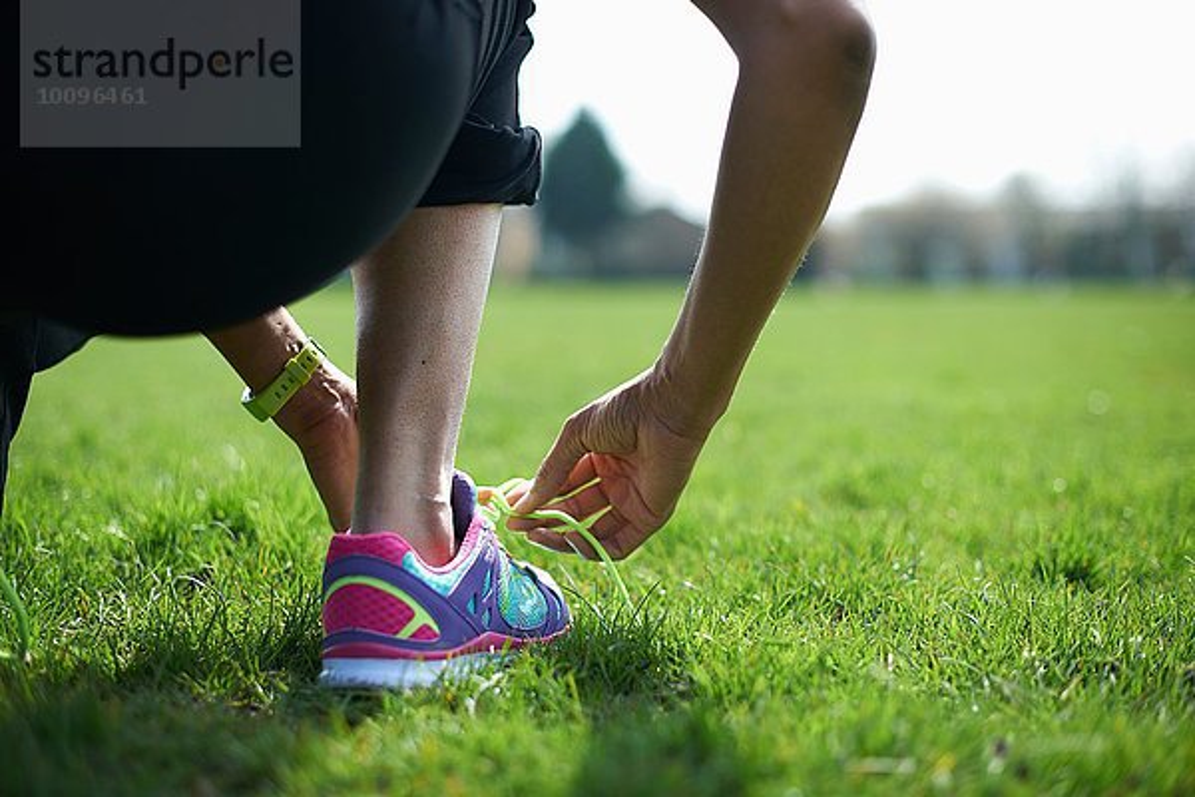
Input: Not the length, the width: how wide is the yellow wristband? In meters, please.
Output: 0.017
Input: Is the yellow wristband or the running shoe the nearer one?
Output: running shoe
